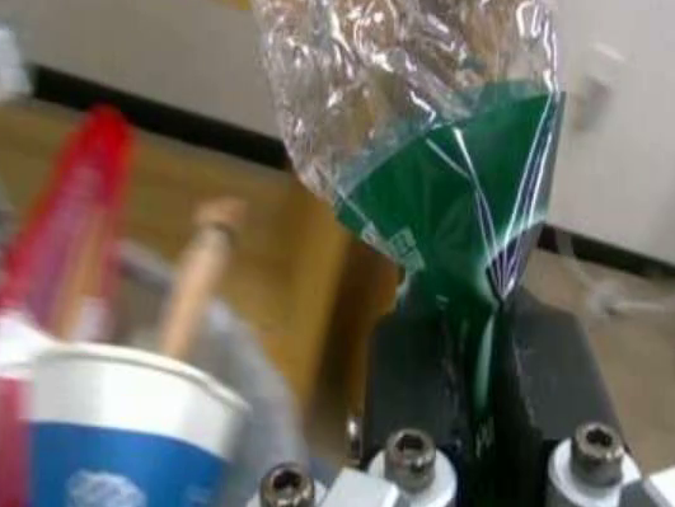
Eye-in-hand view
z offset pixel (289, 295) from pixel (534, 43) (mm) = 681
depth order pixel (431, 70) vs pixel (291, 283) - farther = pixel (291, 283)
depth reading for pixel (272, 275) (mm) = 819
